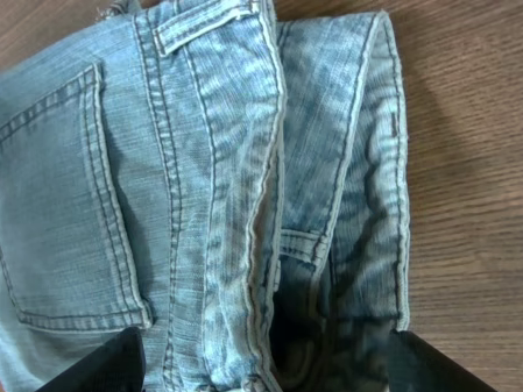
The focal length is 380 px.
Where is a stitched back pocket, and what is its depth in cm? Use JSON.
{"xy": [52, 205], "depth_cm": 21.7}
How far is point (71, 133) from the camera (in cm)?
20.2
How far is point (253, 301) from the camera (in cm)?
13.4
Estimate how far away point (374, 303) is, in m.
0.142
